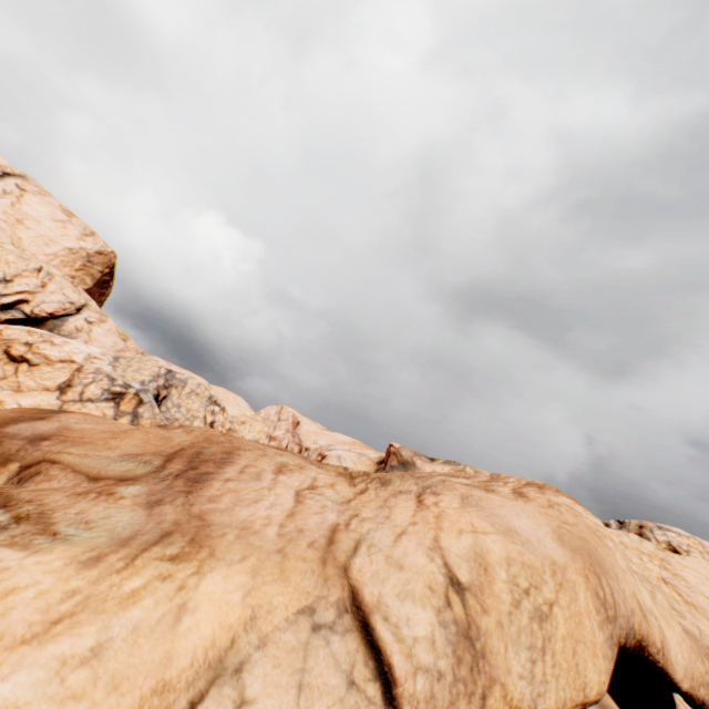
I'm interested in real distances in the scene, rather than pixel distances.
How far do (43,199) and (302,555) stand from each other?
246ft

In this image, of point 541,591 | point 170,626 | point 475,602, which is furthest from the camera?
point 541,591

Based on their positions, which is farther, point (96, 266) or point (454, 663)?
point (96, 266)

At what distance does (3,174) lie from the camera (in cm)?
5238

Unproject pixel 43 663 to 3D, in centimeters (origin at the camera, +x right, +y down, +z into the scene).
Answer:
(-187, 186, 214)

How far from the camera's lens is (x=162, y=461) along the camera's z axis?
5805 mm

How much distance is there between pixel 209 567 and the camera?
338 cm

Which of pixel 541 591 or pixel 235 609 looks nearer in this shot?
pixel 235 609

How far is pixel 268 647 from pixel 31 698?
1.70 metres

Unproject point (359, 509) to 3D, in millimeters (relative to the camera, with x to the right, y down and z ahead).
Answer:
(88, 2720, 6238)

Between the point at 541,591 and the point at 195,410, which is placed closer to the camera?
the point at 541,591

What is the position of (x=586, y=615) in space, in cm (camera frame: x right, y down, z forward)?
(329, 370, 503)

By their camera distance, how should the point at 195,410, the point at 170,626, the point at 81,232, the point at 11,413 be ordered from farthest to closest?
the point at 81,232 > the point at 195,410 > the point at 11,413 > the point at 170,626

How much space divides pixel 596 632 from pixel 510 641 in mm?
1751

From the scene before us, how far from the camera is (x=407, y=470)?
118ft

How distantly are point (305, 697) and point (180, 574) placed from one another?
1510 mm

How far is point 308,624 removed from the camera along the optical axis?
353cm

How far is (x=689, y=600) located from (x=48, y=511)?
3330cm

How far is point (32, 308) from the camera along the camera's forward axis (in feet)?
97.8

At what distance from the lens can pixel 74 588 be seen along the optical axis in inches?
99.9

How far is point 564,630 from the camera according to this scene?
4.68 meters

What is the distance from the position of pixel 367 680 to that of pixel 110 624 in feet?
7.84

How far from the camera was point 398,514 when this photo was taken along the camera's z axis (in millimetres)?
6199
